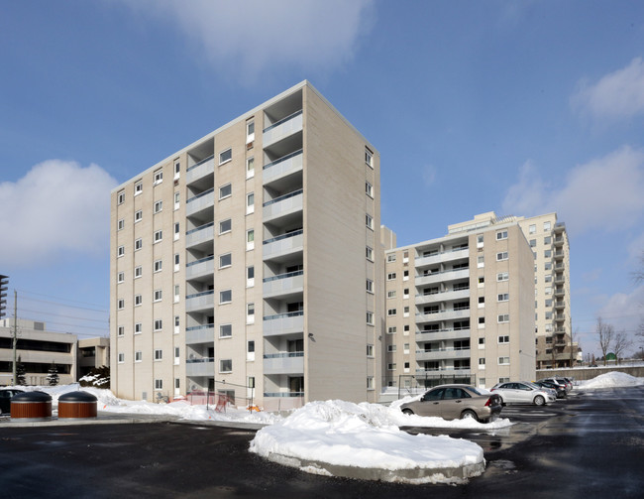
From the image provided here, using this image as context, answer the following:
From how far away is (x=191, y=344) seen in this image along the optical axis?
43.7 metres

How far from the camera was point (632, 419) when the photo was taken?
78.2 ft

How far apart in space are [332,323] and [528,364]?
3985cm

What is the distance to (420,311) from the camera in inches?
2849

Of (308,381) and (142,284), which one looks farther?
(142,284)

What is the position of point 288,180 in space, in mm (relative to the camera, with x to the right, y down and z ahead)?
(-2397, -5008, 38062)

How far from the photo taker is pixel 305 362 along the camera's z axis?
111 feet

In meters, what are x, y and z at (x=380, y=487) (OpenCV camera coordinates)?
(1.07, 4.32, 9.58)

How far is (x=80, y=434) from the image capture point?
62.3ft

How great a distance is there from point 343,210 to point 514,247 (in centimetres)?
3077

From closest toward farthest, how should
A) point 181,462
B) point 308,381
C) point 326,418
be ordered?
1. point 181,462
2. point 326,418
3. point 308,381

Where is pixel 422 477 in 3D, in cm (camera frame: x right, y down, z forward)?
(190, 430, 995)

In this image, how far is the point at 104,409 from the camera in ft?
111

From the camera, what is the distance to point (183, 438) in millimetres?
17516

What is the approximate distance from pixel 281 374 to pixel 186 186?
19.2 m

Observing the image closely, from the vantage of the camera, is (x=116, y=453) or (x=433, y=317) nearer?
(x=116, y=453)

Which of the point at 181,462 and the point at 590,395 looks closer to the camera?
the point at 181,462

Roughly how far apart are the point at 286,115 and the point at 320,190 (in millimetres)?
7600

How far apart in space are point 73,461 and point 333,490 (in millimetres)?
6982

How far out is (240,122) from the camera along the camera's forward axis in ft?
136

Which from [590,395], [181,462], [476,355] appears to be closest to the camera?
[181,462]

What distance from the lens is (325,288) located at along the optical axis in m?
36.4

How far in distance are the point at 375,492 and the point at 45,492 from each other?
230 inches
